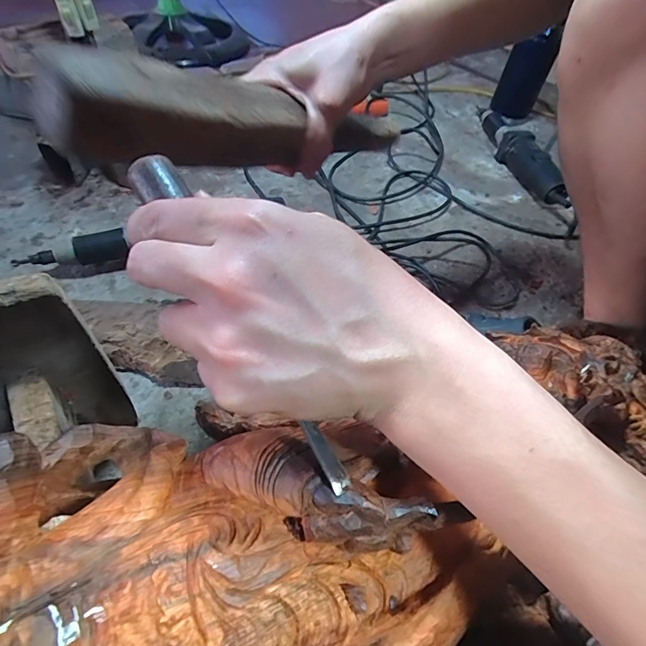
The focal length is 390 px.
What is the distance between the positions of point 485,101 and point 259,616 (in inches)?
47.45

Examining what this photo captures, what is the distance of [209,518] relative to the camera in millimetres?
163

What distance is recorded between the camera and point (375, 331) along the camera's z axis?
0.14 metres

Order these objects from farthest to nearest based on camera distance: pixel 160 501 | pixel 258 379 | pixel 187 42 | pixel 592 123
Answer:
pixel 187 42 > pixel 592 123 > pixel 160 501 > pixel 258 379

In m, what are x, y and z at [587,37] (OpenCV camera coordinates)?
(0.173, -0.186, 0.256)

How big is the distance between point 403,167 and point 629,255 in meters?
0.57

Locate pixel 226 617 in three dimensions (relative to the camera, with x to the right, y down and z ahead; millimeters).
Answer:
(-34, 103, 137)

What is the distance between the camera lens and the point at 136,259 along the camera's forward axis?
14.9 centimetres

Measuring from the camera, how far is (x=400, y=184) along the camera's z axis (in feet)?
2.60

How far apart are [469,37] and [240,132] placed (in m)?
0.26

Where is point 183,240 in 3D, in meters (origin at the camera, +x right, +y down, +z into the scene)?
(-0.052, -0.030, 0.145)

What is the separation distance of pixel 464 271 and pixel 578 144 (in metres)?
0.36

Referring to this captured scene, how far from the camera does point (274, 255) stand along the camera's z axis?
0.430ft

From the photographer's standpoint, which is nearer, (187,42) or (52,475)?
(52,475)

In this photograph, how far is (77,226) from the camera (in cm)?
65.1

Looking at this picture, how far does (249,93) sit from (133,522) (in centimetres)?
26.0

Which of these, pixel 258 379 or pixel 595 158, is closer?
pixel 258 379

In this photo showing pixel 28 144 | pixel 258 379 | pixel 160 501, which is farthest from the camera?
pixel 28 144

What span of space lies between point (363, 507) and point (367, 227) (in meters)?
0.59

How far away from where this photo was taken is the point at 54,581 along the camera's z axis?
0.483ft

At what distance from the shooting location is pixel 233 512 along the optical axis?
0.17 meters

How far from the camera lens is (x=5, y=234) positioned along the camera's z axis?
620mm

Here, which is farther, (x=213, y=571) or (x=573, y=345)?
(x=573, y=345)
